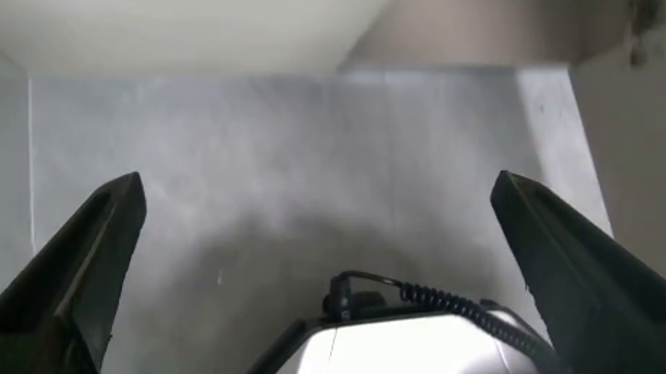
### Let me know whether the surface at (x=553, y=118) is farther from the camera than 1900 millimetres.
no

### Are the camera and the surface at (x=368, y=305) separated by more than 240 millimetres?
yes

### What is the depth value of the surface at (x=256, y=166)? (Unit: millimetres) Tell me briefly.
Estimated at 719 millimetres.

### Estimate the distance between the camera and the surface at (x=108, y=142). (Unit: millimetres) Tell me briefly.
I'd estimate 658 millimetres.

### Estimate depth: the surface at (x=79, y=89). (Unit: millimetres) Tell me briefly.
About 651 millimetres from the camera.

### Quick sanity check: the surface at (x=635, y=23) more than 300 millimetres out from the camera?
yes

